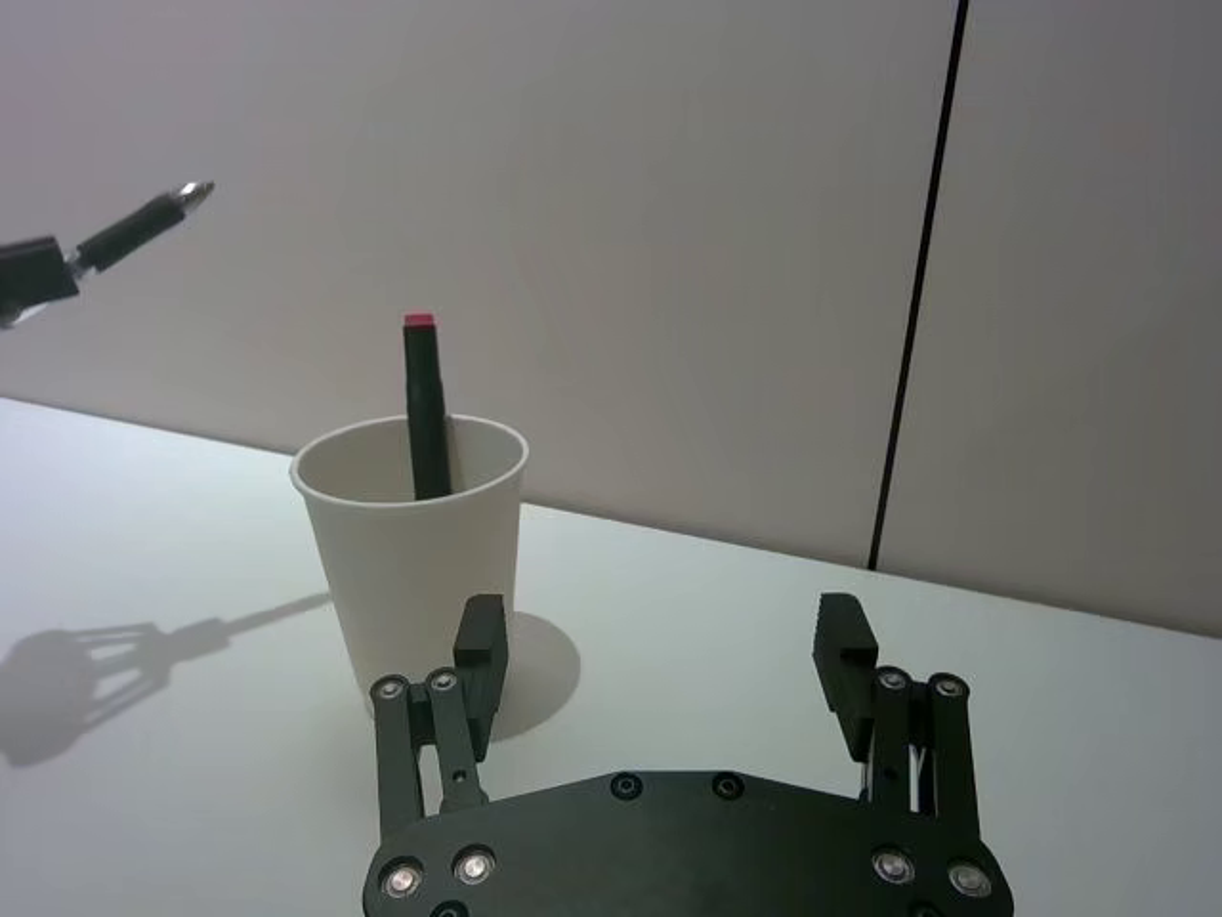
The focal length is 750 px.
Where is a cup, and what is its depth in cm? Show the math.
Pixel: (405, 562)
Edge pixels: (325, 571), (517, 509)
Span in the image = √((517 - 325)² + (571 - 509)²) = 202 px
Physical span ≈ 7.4 cm
Distance = focal length × physical span / span in the image = 750 × 7.4 / 202 = 27.5 cm
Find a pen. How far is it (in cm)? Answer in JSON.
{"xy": [426, 400], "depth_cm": 31.1}
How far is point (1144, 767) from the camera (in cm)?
29.6
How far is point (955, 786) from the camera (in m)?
0.130
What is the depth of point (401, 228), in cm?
46.2
